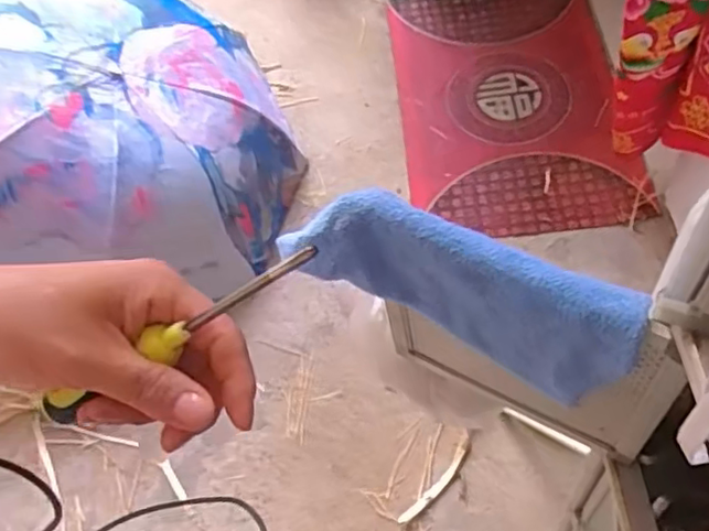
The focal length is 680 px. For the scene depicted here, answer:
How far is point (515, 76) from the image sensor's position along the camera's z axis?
1785 mm

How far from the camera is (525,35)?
190.0cm

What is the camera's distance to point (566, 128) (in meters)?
1.705

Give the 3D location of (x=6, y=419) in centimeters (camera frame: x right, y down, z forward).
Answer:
(-69.1, 31.4, 149.2)

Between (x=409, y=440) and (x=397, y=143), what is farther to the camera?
(x=397, y=143)

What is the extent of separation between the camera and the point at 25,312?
0.928ft

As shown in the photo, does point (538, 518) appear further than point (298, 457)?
No

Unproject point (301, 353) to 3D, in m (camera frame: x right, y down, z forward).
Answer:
(-0.104, 0.188, 1.471)

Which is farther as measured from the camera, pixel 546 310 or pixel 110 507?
pixel 110 507

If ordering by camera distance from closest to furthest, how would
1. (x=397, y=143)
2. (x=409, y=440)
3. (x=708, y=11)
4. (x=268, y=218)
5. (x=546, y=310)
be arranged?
(x=546, y=310)
(x=708, y=11)
(x=409, y=440)
(x=268, y=218)
(x=397, y=143)

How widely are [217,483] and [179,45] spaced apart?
0.868m

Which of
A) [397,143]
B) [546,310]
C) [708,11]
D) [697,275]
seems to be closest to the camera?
[697,275]

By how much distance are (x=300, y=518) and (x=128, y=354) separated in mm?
1104

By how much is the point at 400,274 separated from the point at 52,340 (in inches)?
12.16

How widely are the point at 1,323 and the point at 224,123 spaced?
119.6cm

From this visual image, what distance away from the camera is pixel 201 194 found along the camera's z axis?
1398 mm

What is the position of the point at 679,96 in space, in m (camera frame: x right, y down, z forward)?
(0.606, -0.316, 1.192)

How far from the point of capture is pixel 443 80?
1.813 meters

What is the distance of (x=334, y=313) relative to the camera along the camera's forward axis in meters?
1.535

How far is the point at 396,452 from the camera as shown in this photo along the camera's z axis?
133.4 cm

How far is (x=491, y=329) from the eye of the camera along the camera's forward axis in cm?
52.3

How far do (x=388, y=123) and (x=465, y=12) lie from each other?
1.484ft

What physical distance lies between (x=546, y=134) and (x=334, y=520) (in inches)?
42.04
